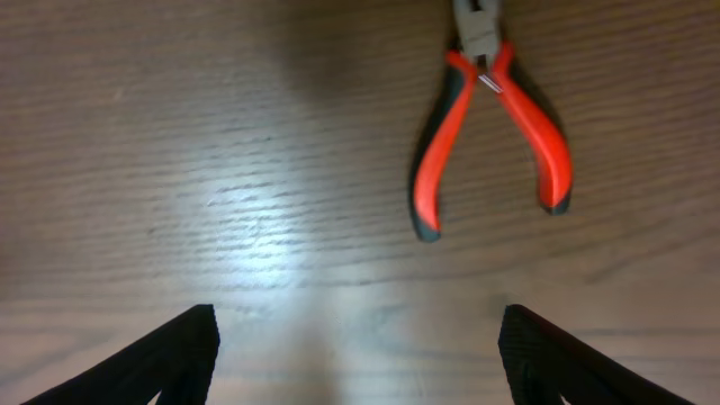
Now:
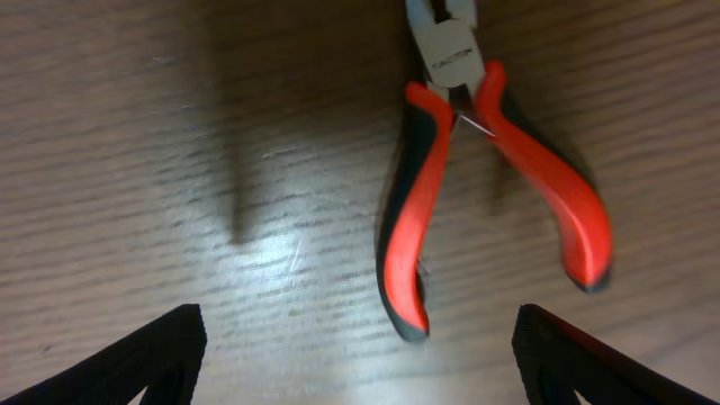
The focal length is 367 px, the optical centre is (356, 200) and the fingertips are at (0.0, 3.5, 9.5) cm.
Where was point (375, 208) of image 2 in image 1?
[412, 140]
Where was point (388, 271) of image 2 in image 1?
[419, 183]
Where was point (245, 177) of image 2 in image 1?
[322, 107]
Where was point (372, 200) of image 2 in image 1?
[411, 134]
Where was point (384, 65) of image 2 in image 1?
[432, 37]
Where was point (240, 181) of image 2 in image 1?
[318, 110]
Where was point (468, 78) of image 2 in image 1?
[488, 50]
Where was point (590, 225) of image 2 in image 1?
[558, 163]
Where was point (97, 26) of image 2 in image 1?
out of view
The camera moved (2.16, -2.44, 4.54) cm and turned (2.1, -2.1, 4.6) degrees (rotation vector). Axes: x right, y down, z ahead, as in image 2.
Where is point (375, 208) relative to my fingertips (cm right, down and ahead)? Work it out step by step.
Match in image 1: (412, 140)
Lens distortion: small
Corrected for the turn = (412, 140) rotated by (-2.1, 2.1, -4.6) degrees = (421, 149)
Disparity in y = 149 - 208 = -59 px
Pixels from centre = 149 - 200 = -51 px
Depth = (focal length × move down - pixels from centre × move ahead) / disparity = (367 × (-2.44) - (-51) × 4.54) / (-59) = (-895.48 - (-231.54)) / (-59) = -663.94 / (-59) = 11.3 cm
Right of the camera = (x - centre x) × depth / focal length = (375 - 356) × 11.3 / 367 = 0.6 cm
Down from the camera = (y - centre y) × depth / focal length = (208 - 200) × 11.3 / 367 = 0.2 cm
Offset = (right, down, depth) - fingertips = (0.6, 0.2, 11.3) - (0.0, 3.5, 9.5) = (0.6, -3.3, 1.8) cm
If I closed now, would that point be between the fingertips? no
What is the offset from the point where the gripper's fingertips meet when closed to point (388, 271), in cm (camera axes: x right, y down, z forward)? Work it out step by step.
Match in image 1: (419, 183)
Lens distortion: small
Corrected for the turn = (419, 183) rotated by (-2.1, 2.1, -4.6) degrees = (432, 191)
Disparity in y = 191 - 271 = -80 px
Pixels from centre = 191 - 200 = -9 px
Depth = (focal length × move down - pixels from centre × move ahead) / disparity = (367 × (-2.44) - (-9) × 4.54) / (-80) = (-895.48 - (-40.86)) / (-80) = -854.62 / (-80) = 10.7 cm
Right of the camera = (x - centre x) × depth / focal length = (388 - 356) × 10.7 / 367 = 0.9 cm
Down from the camera = (y - centre y) × depth / focal length = (271 - 200) × 10.7 / 367 = 2.1 cm
Offset = (right, down, depth) - fingertips = (0.9, 2.1, 10.7) - (0.0, 3.5, 9.5) = (0.9, -1.4, 1.2) cm
If I closed now, would that point be between the fingertips? no
